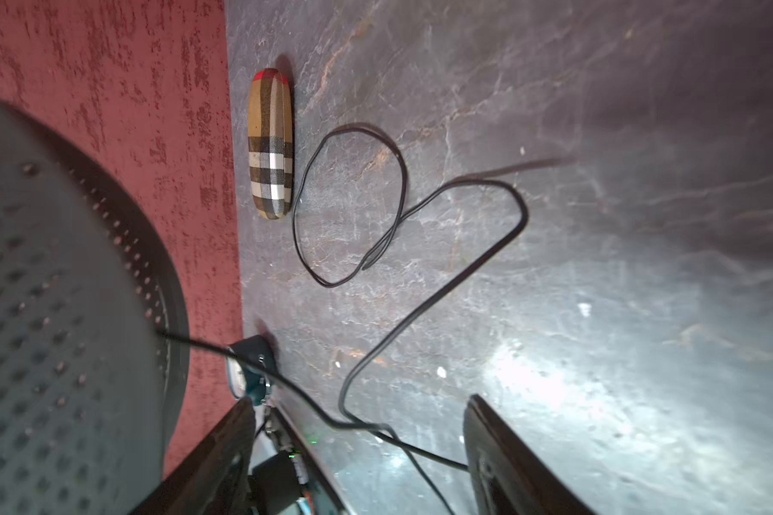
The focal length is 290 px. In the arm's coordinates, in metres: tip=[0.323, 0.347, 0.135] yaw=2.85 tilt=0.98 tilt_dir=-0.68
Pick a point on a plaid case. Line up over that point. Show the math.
Plaid case: pixel (270, 106)
Spot straight below the gripper: (522, 325)
Offset right in the image: about -0.257 m
Offset up in the image: about 0.163 m
Image right, in the arm's axes = (cos(yaw), sin(yaw)) = (cos(2.85), sin(2.85)) = (-0.958, 0.287)
Image up, in the arm's axes = (-sin(yaw), cos(yaw)) = (-0.287, -0.958)
Move = offset right * image right + offset up * image up = -0.257 * (-0.958, 0.287) + 0.163 * (-0.287, -0.958) = (0.199, -0.230) m
Goal = tip + move = (0.323, 0.347) + (0.199, -0.230) = (0.522, 0.117) m
Distance to move = sqrt(0.199^2 + (-0.230)^2) = 0.304 m
Already lined up (within 0.02 m)? 0.304 >= 0.02, so no
